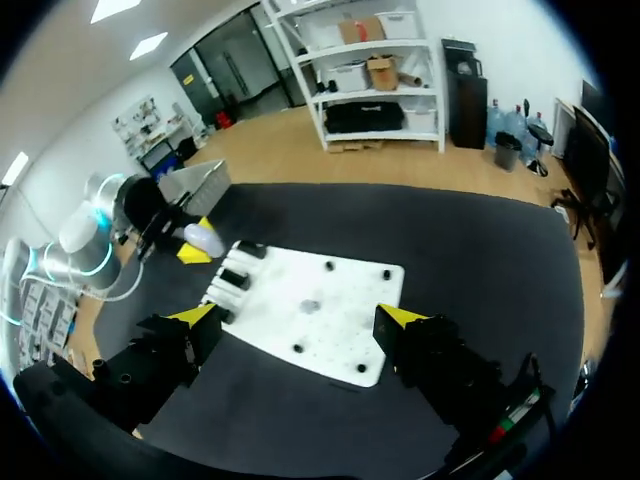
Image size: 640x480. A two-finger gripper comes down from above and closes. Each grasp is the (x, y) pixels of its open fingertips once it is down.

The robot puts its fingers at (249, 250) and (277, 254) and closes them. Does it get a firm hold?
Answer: No

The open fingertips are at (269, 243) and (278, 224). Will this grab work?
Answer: No

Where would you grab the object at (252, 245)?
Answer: [[249, 262], [260, 242]]

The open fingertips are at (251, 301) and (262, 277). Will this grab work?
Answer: No

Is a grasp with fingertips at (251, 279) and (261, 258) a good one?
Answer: No

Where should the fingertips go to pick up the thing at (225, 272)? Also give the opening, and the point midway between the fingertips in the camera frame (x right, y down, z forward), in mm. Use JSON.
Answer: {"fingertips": [[232, 293], [243, 271]], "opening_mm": 41, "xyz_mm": [-110, 79, 323]}

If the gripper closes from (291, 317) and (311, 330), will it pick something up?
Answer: No

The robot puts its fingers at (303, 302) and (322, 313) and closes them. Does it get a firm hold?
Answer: Yes

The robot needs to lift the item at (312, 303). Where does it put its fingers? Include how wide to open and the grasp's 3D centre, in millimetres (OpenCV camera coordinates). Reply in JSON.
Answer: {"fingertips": [[302, 320], [319, 295]], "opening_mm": 39, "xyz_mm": [6, 95, 258]}

